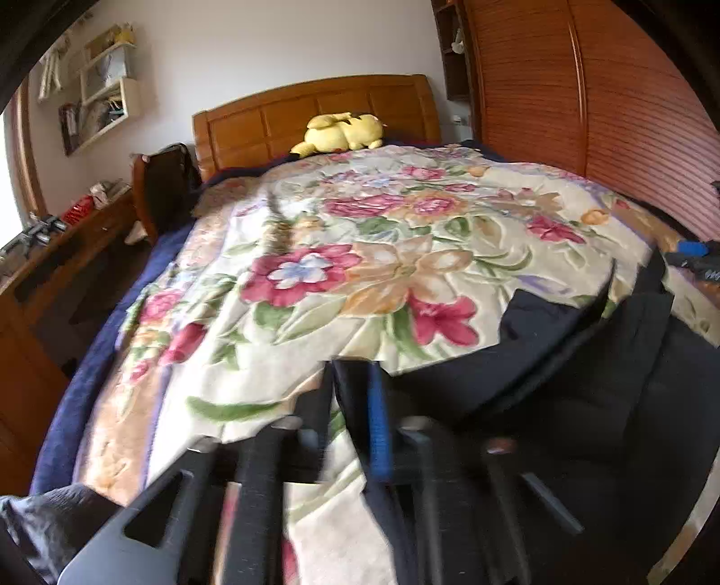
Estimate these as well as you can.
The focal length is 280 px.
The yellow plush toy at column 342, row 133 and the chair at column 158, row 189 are 839 millimeters apart.
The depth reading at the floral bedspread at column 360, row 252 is 469 millimeters.
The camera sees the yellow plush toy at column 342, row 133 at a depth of 1116 millimeters.
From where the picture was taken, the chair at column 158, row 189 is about 759 millimeters away.
